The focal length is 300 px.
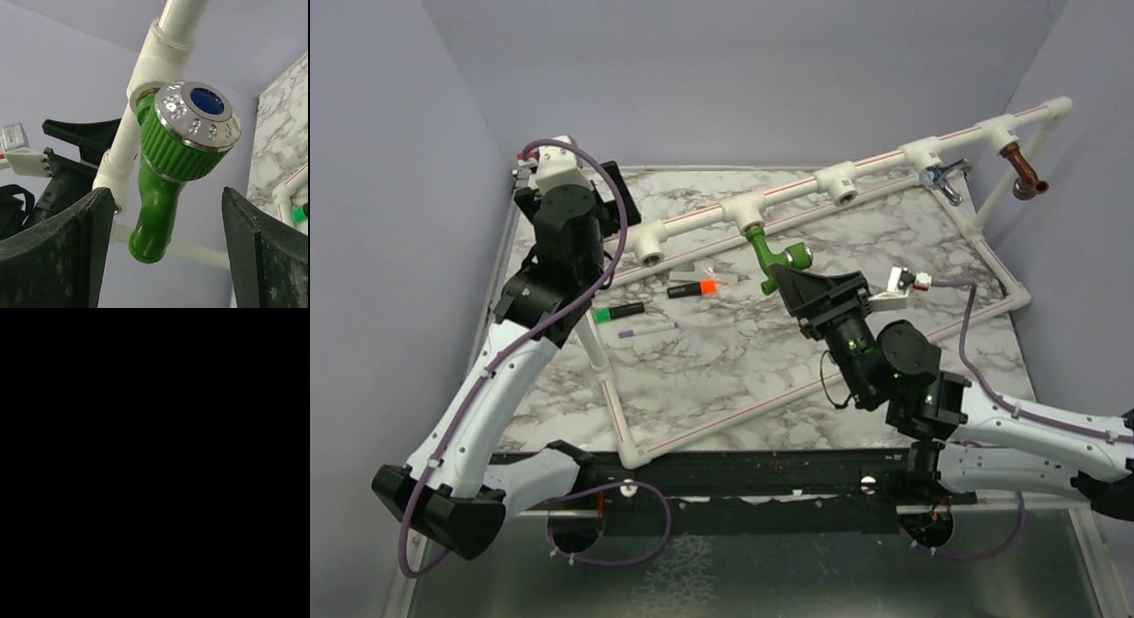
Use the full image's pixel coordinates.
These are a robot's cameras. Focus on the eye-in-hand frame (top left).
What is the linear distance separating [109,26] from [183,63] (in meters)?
0.724

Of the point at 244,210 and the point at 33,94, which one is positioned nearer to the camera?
the point at 244,210

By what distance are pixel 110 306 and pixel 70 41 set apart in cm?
70.9

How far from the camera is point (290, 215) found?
0.565 metres

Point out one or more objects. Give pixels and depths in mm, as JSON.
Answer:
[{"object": "white pipe tee", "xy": [161, 42], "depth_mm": 194}, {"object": "green faucet", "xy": [169, 173], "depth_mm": 123}]

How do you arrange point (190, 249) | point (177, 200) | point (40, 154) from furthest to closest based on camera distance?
point (190, 249)
point (40, 154)
point (177, 200)

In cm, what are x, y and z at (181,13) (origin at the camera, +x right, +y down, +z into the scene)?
(1.7, -8.8, 18.5)

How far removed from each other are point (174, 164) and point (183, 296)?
0.704 m

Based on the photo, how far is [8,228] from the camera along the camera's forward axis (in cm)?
32.9

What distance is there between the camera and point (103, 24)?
2.787 ft

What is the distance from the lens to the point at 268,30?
71.9 cm

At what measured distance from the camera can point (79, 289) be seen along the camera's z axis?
10.1 cm

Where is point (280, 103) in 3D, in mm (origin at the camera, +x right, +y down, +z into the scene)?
(342, -136, 778)

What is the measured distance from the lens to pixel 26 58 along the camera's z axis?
814 mm

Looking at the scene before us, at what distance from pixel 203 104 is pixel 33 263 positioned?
7.7cm

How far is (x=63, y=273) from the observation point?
8.9cm

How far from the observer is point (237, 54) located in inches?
32.51

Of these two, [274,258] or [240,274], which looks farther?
[240,274]
